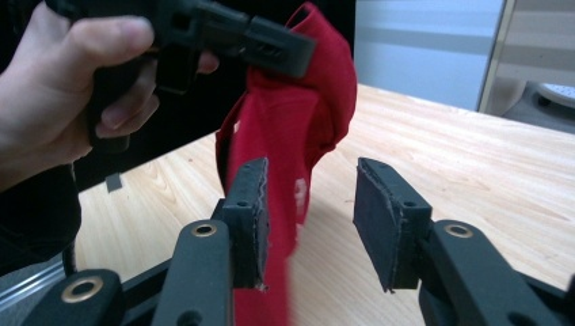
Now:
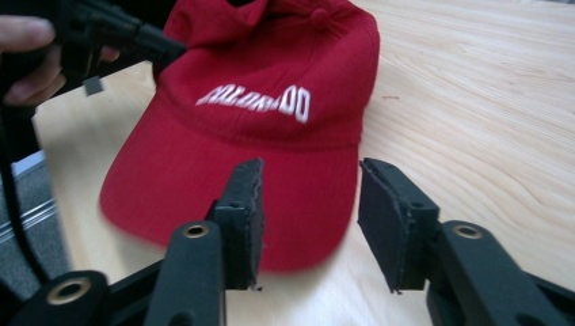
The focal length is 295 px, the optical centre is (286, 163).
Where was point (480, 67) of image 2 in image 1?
[422, 173]
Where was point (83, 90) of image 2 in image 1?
[105, 186]
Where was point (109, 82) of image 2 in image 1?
[127, 178]
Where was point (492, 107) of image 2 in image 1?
hidden
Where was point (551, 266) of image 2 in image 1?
out of view
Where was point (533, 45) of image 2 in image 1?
[463, 154]
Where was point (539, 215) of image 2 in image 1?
hidden
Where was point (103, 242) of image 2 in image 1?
out of view
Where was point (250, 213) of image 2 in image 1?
on the gripper
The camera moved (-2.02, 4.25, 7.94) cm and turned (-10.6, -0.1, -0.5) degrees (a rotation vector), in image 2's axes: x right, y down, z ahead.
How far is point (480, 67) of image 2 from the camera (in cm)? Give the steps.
Match in image 1: (422, 173)
Lens distortion: small
Corrected for the turn = (422, 173) rotated by (10.6, 0.1, 0.5) degrees = (424, 119)
Parallax in x = 424 - 480 = -56 px
Pixels from centre = 424 - 286 = 138 px
Depth = (focal length * move right - pixels from centre * move ahead) / parallax = (295 * (-2.02) - 138 * 7.94) / (-56) = (-595.9 - 1095.72) / (-56) = -1691.62 / (-56) = 30.2 cm
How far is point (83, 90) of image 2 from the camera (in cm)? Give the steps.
Match in image 1: (105, 186)
Lens distortion: small
Corrected for the turn = (105, 186) rotated by (10.6, 0.1, 0.5) degrees = (105, 130)
Parallax in y = 130 - 90 = 40 px
Pixels from centre = 130 - 163 = -33 px
Depth = (focal length * move down - pixels from centre * move ahead) / parallax = (295 * 4.25 - (-33) * 7.94) / 40 = (1253.75 - (-262.02)) / 40 = 1515.77 / 40 = 37.9 cm
